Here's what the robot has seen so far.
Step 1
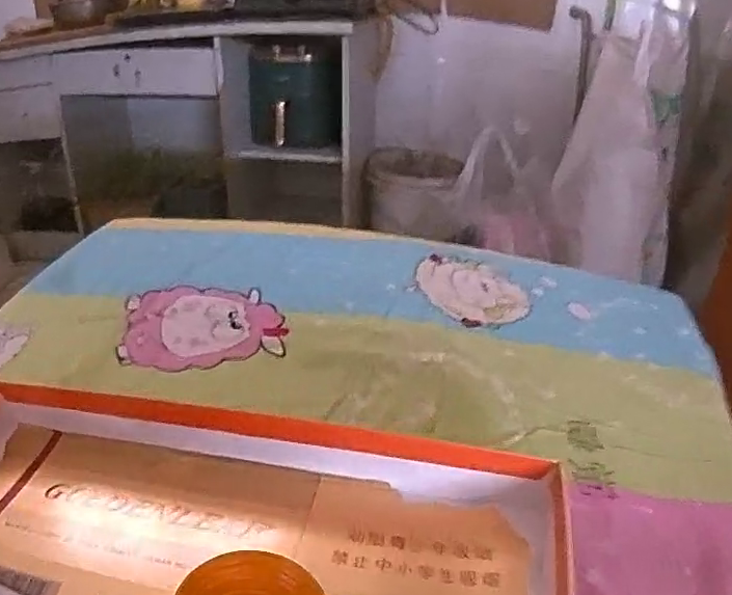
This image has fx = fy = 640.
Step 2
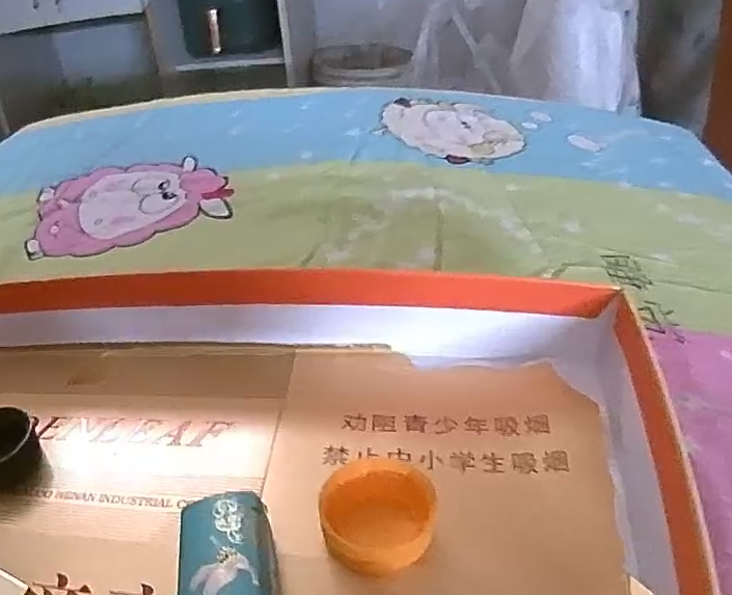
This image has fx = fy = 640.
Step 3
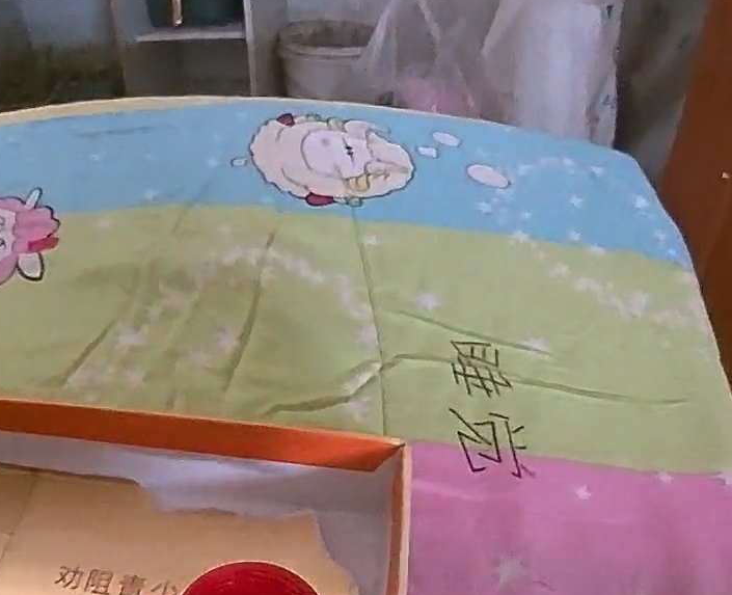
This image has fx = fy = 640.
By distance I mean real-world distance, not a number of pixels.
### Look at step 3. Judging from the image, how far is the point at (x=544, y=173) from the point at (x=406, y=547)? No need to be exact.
It's about 27 cm.

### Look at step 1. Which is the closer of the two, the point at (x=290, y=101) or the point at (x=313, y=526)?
The nearer one is the point at (x=313, y=526).

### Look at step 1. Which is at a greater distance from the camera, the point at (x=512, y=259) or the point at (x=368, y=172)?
The point at (x=368, y=172), it's more distant.

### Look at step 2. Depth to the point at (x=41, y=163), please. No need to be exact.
It's roughly 40 cm from the lens.

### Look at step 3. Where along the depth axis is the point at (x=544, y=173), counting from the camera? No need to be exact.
Estimated at 35 cm.

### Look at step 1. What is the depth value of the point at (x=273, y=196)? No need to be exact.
Roughly 183 cm.

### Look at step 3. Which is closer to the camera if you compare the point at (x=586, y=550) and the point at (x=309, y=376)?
The point at (x=586, y=550) is closer to the camera.

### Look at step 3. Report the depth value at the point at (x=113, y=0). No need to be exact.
Maybe 135 cm.

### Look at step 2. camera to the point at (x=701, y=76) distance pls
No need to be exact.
It's 121 cm away.

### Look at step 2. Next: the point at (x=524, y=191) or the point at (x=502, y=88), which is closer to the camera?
The point at (x=524, y=191) is closest.

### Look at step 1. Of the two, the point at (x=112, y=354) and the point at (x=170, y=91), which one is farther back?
The point at (x=170, y=91), by depth.

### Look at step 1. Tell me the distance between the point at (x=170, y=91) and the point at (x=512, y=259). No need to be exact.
About 133 cm, straight-line.

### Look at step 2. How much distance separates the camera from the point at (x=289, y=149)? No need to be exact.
38 cm, roughly.

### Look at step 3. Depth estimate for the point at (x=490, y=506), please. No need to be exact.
I'd say 19 cm.

